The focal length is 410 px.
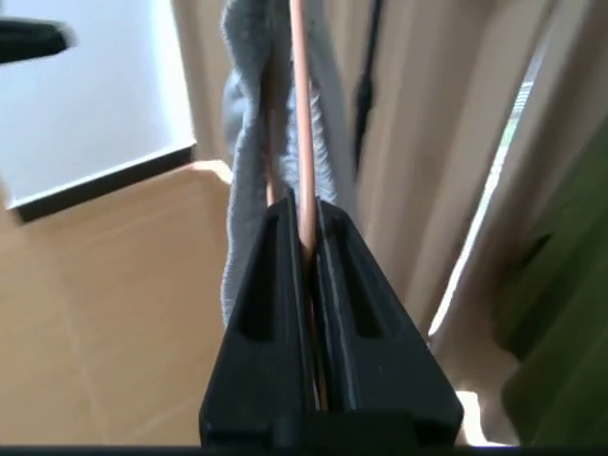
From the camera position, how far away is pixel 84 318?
1.282 metres

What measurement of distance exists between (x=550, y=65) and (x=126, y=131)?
1661mm

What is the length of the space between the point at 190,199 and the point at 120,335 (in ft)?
2.103

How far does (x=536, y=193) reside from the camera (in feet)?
2.145

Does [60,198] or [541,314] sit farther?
[60,198]

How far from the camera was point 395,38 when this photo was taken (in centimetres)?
76.1

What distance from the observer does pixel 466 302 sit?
0.891 m

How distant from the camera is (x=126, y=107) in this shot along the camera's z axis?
172.4 centimetres

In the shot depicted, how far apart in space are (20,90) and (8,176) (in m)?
0.355

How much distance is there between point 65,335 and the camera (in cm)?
124.0

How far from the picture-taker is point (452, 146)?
76.0cm

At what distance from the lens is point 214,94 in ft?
4.560

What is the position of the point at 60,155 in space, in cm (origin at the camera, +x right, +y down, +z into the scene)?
(-102.1, -30.6, 164.3)

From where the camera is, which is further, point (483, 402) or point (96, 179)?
point (96, 179)

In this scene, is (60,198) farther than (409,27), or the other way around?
(60,198)

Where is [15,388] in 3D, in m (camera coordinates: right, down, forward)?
(-0.829, 0.462, 1.113)

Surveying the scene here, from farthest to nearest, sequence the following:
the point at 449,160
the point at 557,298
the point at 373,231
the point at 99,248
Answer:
the point at 99,248 → the point at 373,231 → the point at 449,160 → the point at 557,298

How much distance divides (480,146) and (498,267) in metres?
0.218

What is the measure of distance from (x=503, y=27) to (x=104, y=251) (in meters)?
1.406

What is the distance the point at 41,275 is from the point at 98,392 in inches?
22.13

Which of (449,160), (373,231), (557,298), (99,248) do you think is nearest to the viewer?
(557,298)

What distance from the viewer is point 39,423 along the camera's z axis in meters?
1.041

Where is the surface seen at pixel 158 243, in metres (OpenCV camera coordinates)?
(-0.544, 0.059, 1.505)
